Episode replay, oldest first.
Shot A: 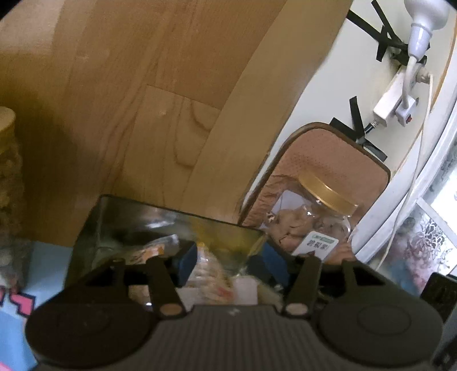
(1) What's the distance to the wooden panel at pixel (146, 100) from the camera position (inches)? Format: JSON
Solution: {"result_in": 7.5}
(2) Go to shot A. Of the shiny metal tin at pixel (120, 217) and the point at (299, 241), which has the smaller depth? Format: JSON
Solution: {"result": "shiny metal tin at pixel (120, 217)"}
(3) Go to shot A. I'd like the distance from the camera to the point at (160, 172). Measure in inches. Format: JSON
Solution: {"result_in": 9.8}
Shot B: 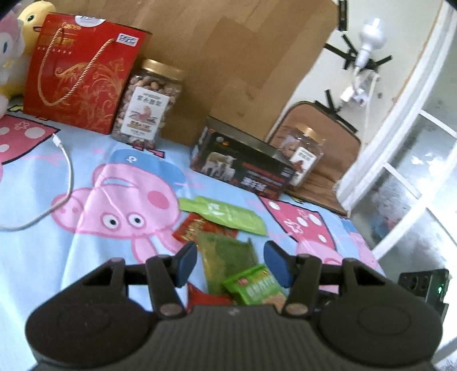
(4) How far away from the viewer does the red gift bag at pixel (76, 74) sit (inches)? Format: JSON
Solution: {"result_in": 9.1}
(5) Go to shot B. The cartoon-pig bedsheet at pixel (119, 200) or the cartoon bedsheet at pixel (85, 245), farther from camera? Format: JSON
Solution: {"result": "cartoon-pig bedsheet"}
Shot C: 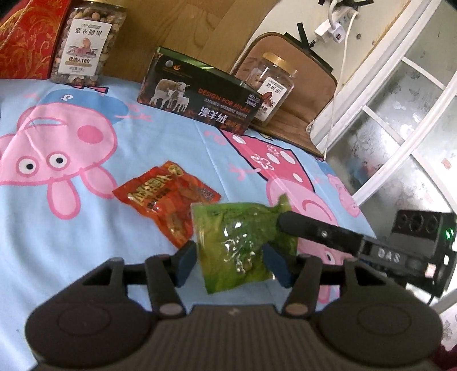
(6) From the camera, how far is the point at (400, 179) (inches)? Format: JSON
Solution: {"result_in": 19.2}
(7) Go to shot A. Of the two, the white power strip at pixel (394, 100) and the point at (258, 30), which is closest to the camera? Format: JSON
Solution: {"result": "point at (258, 30)"}
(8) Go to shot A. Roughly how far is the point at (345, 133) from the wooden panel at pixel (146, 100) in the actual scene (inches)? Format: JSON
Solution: {"result_in": 11.5}
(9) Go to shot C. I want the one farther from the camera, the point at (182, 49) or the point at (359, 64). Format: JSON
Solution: {"result": "point at (359, 64)"}
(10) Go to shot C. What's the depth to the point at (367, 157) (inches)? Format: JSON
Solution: {"result_in": 23.8}
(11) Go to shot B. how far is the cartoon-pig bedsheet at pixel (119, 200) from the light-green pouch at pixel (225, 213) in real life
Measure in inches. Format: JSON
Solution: {"result_in": 5.7}
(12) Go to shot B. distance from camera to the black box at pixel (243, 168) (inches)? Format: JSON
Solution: {"result_in": 15.5}
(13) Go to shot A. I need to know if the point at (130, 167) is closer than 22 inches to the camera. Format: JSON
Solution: {"result": true}
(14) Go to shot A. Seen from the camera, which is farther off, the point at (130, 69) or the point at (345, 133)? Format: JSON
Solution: {"result": "point at (345, 133)"}
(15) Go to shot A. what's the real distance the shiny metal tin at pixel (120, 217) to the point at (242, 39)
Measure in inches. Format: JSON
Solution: {"result_in": 8.8}
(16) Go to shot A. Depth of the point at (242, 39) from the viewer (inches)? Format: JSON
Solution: {"result_in": 6.9}
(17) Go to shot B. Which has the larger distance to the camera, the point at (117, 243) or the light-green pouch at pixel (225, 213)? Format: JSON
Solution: {"result": "light-green pouch at pixel (225, 213)"}
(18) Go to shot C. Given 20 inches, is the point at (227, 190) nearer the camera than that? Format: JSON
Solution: {"result": true}
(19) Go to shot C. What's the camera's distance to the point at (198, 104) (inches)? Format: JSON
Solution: {"result_in": 12.1}
